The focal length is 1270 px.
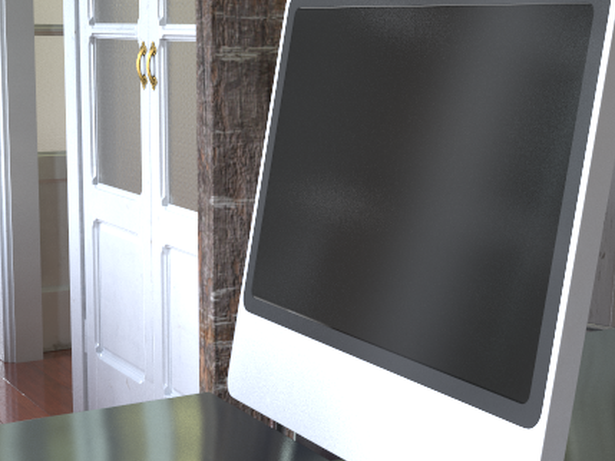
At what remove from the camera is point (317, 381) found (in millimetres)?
1153

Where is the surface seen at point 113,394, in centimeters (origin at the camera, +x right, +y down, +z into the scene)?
(-55, 46, 366)

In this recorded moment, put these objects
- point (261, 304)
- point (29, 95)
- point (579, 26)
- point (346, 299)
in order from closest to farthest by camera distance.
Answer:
point (579, 26) < point (346, 299) < point (261, 304) < point (29, 95)

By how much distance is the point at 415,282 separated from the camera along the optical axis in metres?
1.04

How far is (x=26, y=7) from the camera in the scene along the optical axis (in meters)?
4.41

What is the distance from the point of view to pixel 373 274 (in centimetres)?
109

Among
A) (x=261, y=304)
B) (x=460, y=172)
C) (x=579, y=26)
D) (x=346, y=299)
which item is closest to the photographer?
(x=579, y=26)

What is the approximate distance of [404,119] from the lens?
1074 mm

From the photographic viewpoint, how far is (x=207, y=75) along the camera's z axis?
231 centimetres

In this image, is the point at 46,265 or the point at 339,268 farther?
the point at 46,265

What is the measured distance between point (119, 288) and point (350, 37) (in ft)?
8.23

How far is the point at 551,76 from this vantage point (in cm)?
91

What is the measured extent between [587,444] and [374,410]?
0.39 metres

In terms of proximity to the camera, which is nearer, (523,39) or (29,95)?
(523,39)

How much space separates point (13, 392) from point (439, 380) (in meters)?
3.39

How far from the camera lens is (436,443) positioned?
99cm

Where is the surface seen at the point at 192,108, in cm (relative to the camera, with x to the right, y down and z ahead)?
(-27, -30, 308)

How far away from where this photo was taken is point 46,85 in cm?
459

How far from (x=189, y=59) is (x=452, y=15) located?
2.10m

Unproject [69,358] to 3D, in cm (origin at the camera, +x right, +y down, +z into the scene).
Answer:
(-85, 46, 462)

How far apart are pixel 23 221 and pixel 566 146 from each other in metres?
3.80

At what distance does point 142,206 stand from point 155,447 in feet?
6.68

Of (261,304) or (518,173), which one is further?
(261,304)
